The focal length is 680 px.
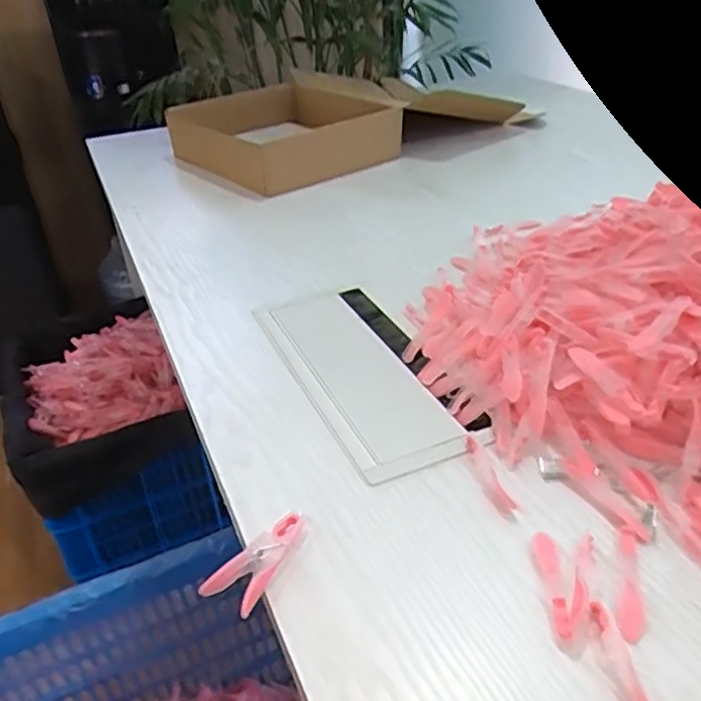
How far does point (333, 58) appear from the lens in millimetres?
1397

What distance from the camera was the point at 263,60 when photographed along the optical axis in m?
1.409

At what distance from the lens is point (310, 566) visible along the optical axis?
1.418ft

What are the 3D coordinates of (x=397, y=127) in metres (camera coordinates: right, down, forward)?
(0.071, -0.335, 1.021)

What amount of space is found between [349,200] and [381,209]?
4.9 cm

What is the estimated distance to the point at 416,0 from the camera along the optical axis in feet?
4.588

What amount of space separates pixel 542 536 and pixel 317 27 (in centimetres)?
120.5

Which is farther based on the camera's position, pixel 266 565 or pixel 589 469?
pixel 589 469

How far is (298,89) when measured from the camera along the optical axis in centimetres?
115.7

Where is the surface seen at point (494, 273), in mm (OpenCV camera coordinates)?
(149, -80, 703)

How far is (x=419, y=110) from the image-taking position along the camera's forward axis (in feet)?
3.412

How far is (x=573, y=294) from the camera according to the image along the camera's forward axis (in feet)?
1.879

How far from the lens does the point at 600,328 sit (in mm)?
528

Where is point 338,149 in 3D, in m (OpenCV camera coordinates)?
(-0.017, -0.290, 0.985)

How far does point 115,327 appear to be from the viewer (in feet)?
4.305

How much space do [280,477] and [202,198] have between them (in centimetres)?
63.0

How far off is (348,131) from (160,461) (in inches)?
23.05

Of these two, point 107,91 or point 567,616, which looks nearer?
point 567,616

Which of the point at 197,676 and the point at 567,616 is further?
the point at 197,676

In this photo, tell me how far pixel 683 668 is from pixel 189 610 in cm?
69.2

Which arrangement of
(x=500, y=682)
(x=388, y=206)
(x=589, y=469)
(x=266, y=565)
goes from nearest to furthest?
(x=500, y=682) → (x=266, y=565) → (x=589, y=469) → (x=388, y=206)

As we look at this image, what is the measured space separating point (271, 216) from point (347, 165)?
0.173 meters

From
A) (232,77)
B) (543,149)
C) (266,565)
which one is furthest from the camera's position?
(232,77)
